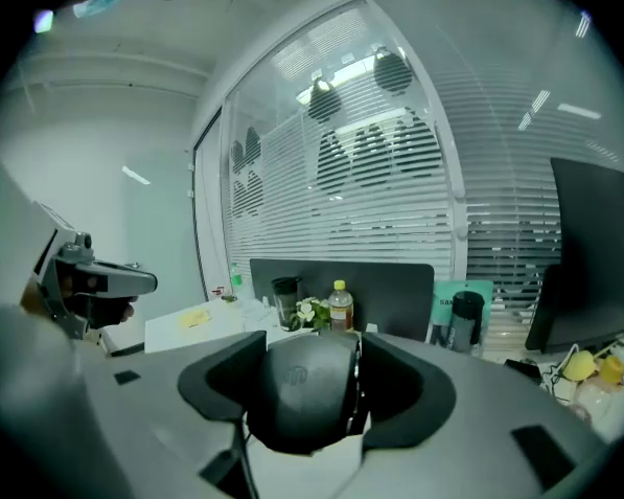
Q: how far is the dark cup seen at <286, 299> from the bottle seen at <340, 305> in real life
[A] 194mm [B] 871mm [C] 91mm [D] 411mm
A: [A] 194mm
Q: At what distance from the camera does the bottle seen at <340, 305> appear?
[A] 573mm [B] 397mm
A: [B] 397mm
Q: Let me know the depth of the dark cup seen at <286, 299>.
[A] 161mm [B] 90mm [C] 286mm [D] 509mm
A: [D] 509mm
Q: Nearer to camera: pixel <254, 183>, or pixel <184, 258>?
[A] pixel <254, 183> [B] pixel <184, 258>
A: [A] pixel <254, 183>
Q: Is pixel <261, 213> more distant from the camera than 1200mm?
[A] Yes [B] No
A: [B] No
